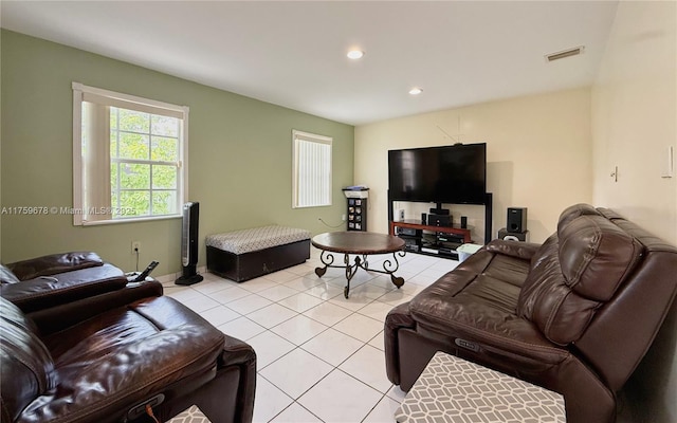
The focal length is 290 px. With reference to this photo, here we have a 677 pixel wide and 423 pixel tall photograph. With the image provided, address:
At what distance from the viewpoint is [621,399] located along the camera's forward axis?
1496 mm

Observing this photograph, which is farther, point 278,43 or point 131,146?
point 131,146

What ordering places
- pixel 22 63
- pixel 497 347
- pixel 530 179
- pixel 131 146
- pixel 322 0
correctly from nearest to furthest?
pixel 497 347, pixel 322 0, pixel 22 63, pixel 131 146, pixel 530 179

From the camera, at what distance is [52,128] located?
264 cm

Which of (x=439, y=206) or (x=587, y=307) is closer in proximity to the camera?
(x=587, y=307)

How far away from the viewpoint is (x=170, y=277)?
3471 millimetres

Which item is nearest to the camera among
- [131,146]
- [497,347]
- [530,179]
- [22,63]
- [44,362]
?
[44,362]

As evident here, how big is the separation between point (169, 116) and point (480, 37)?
327 cm

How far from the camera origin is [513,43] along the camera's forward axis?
2.61 metres

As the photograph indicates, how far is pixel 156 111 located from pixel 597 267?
12.8 feet

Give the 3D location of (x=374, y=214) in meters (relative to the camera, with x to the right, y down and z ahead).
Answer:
(0.73, 0.05, 5.85)

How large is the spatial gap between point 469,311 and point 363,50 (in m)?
2.43

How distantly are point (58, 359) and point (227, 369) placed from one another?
2.43 feet

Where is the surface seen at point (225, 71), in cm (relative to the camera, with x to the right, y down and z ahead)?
(-124, -154, 322)

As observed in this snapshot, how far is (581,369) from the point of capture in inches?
41.7

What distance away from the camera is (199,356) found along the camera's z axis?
0.98 m

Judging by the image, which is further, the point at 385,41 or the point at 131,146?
the point at 131,146

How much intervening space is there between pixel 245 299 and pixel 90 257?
51.5 inches

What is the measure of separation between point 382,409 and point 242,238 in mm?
2589

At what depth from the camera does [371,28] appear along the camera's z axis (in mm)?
2344

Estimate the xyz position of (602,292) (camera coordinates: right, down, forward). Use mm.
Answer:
(937, 287, 1043)

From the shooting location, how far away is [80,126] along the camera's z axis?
2771mm

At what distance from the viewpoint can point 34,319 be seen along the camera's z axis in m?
1.39
